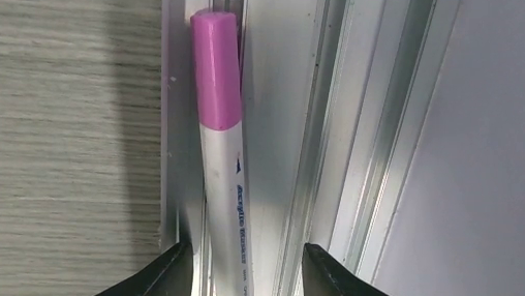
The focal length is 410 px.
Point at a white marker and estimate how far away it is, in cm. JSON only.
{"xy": [214, 28], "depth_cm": 10.4}
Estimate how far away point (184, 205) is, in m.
0.133
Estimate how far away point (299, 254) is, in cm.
16.0
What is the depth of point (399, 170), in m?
0.169
